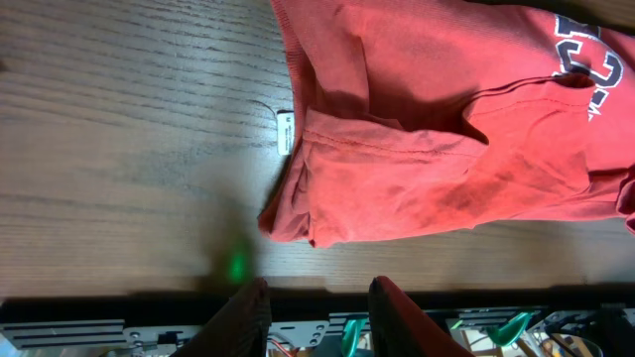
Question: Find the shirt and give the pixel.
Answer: <447, 149>

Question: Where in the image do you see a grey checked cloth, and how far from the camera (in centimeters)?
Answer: Can't see any grey checked cloth.

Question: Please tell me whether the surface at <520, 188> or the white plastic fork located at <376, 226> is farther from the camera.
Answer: Not visible.

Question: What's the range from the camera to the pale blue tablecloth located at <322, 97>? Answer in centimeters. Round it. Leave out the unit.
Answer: Not visible.

